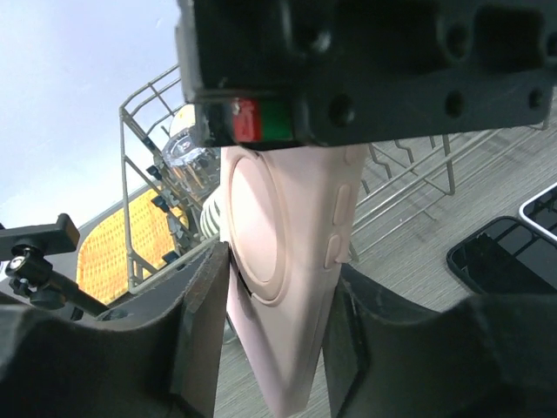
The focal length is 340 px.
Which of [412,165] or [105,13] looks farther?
[105,13]

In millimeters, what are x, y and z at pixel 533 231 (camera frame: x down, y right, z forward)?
(18, 221, 293)

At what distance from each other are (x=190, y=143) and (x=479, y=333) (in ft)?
1.37

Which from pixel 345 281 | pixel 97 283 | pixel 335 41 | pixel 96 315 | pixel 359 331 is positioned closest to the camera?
pixel 335 41

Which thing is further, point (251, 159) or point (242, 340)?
point (242, 340)

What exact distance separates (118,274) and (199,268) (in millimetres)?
462

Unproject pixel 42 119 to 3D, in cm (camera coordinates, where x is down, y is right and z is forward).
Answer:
(-15.9, -41.3, 58.9)

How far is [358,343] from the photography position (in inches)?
2.78

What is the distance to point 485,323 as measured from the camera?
0.113 ft

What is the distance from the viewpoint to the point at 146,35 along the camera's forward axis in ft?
1.87

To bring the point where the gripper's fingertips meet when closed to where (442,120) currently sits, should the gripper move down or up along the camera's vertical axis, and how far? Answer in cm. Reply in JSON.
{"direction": "up", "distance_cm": 3.1}

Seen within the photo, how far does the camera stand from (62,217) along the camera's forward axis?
324 mm

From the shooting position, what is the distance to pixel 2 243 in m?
0.31

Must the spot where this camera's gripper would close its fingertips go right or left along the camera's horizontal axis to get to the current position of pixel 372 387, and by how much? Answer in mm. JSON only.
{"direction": "right", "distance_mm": 21}

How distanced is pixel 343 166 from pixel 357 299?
0.117 ft

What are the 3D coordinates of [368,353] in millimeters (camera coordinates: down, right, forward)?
(27, 17, 65)

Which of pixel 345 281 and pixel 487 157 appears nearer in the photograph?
pixel 345 281

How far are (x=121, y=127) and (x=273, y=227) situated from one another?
17.89 inches

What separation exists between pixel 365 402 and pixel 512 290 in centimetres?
26.2

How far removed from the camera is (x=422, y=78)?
0.04 meters

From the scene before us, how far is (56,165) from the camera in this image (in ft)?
2.11

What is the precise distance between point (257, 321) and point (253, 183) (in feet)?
0.18

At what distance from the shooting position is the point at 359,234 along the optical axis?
383mm

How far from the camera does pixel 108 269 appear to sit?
53.0cm

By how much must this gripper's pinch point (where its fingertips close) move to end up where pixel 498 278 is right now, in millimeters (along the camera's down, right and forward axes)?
(38, 185, 132)

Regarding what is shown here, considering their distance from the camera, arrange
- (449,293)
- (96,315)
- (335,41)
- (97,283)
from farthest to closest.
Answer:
(97,283) > (96,315) > (449,293) > (335,41)

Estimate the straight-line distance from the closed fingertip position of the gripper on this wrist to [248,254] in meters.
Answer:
0.02
